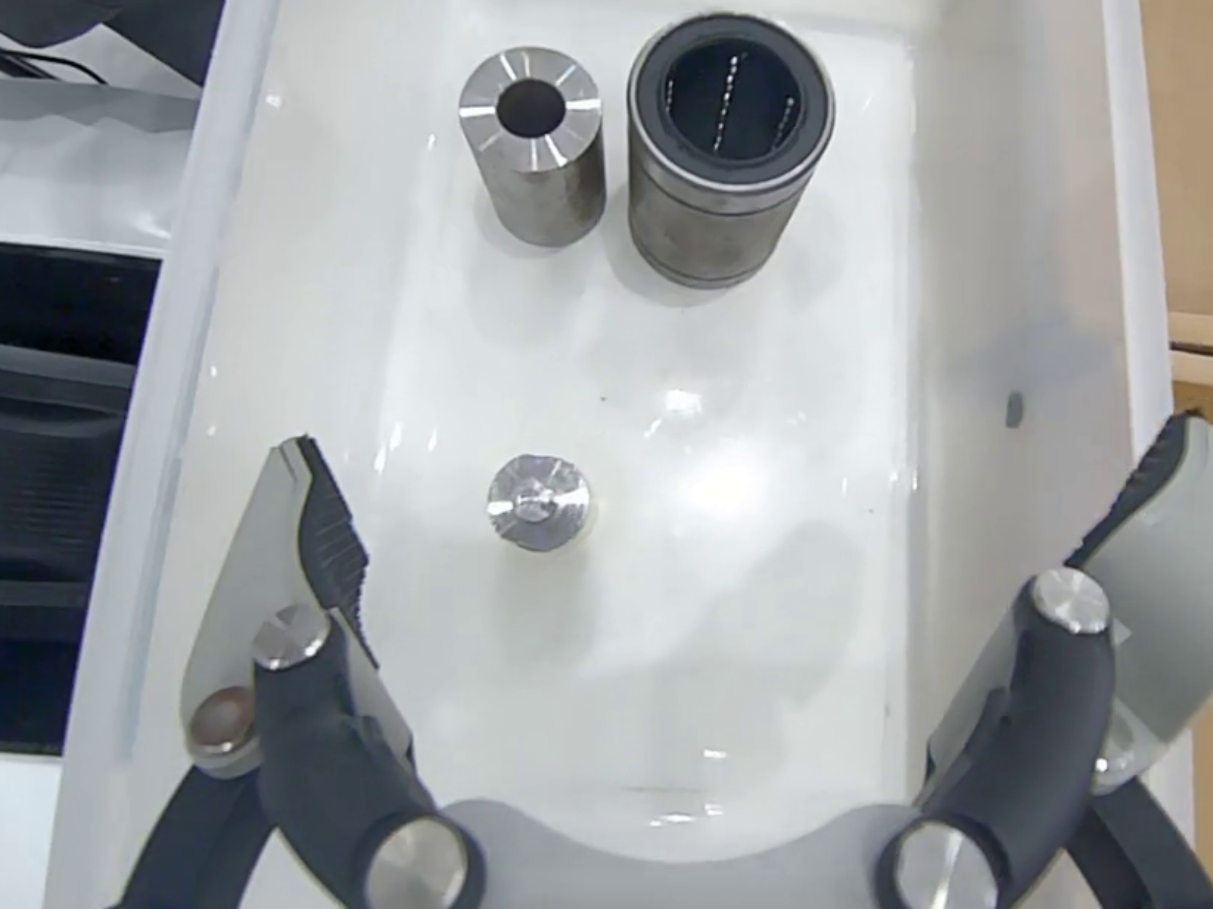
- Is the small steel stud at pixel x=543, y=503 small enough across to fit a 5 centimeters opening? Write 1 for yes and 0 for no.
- 1
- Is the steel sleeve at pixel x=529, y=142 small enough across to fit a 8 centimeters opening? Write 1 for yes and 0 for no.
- 1
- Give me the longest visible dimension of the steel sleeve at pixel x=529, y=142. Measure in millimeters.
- Roughly 57 millimeters at its longest.
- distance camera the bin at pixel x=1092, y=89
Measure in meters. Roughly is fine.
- The bin at pixel x=1092, y=89 sits about 0.16 meters away.
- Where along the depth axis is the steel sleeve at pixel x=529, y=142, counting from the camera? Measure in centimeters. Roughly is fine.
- Maybe 19 centimeters.
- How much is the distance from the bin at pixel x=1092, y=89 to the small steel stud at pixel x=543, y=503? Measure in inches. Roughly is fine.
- Around 6 inches, point to point.
